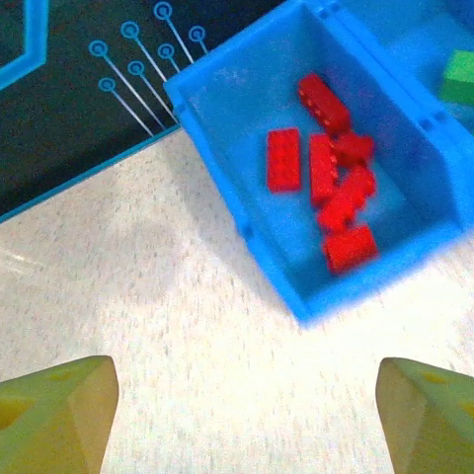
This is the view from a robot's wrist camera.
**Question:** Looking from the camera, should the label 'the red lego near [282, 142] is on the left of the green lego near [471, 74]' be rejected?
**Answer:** no

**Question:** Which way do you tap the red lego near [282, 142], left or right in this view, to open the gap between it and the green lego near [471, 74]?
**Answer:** left

